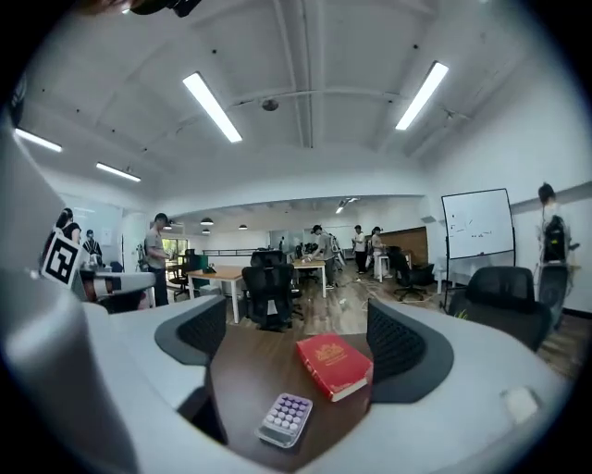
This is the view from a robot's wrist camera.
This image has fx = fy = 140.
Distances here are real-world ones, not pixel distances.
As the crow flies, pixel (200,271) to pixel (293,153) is 3.17 m.
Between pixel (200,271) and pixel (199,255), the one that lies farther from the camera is pixel (199,255).
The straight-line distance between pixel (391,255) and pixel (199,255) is 4.38 m.
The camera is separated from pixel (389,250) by 2.24 m.
